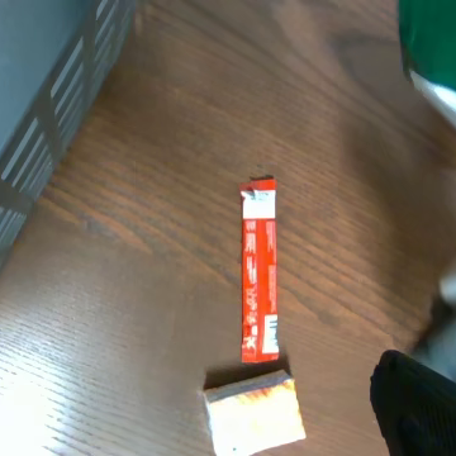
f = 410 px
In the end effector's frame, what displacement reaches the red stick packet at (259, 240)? 6.9 centimetres to the right / 9.3 centimetres down / 24.4 centimetres forward
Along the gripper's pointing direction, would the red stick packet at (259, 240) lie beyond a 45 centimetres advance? no
